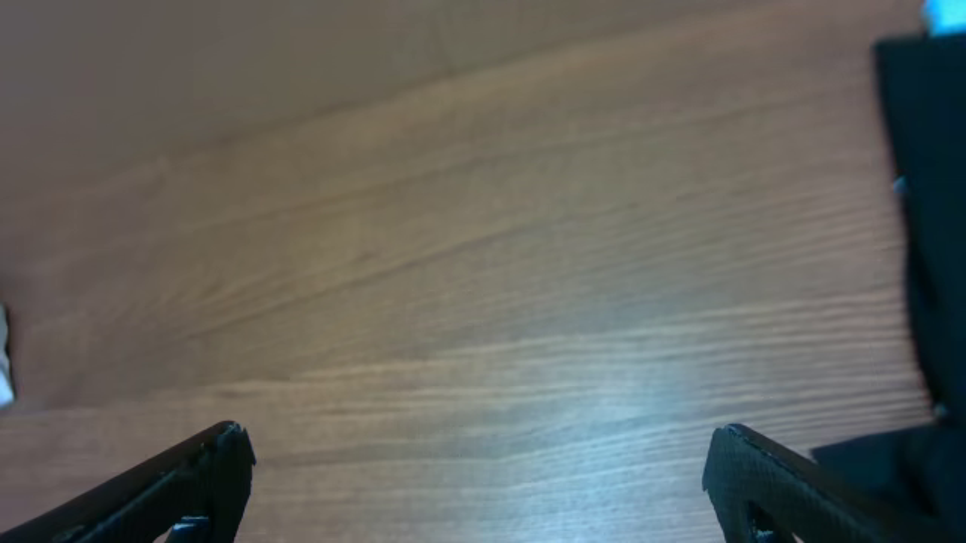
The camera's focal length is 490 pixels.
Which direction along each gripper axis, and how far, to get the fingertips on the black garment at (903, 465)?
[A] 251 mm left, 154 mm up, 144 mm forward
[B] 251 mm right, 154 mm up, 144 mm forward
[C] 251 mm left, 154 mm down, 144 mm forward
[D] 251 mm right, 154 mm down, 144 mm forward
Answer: D
